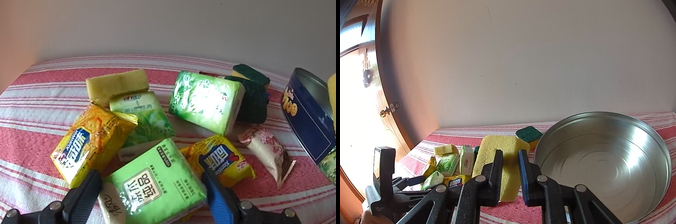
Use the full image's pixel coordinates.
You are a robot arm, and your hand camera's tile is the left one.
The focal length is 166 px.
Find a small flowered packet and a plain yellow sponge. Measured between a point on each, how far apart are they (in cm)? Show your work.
Small flowered packet: pixel (265, 150), depth ≈ 13.7 cm
Plain yellow sponge: pixel (117, 84), depth ≈ 16.8 cm
Offset across the image ≈ 16.7 cm
Depth offset = 16.8 - 13.7 = 3.1 cm
Distance = √(offset across the image² + depth offset²) = √(16.7² + 3.1²) = 17.0 cm
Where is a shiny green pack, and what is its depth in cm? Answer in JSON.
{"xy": [206, 101], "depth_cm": 15.1}
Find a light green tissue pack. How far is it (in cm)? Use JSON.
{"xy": [152, 187], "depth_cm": 9.7}
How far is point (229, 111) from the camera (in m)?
0.136
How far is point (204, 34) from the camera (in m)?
0.307
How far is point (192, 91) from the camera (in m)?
0.162
